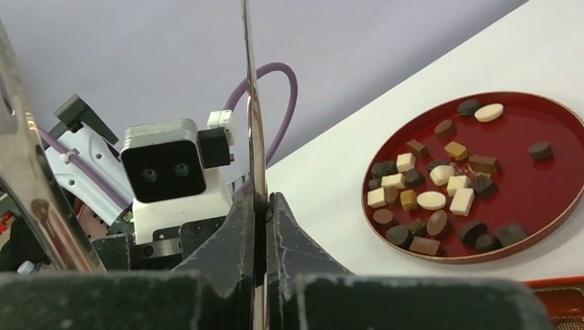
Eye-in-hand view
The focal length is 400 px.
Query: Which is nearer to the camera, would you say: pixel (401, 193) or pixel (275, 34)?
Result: pixel (401, 193)
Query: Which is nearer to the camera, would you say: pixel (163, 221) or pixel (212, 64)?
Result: pixel (163, 221)
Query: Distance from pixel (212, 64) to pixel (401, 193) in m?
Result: ~0.448 m
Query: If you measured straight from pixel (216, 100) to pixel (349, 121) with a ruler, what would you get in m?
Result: ~0.285 m
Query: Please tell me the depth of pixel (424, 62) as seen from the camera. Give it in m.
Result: ~0.878 m
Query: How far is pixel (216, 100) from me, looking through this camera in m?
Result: ~0.850 m
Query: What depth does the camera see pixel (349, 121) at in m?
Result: ~0.864 m
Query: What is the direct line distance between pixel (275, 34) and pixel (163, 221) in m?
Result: ~0.639 m
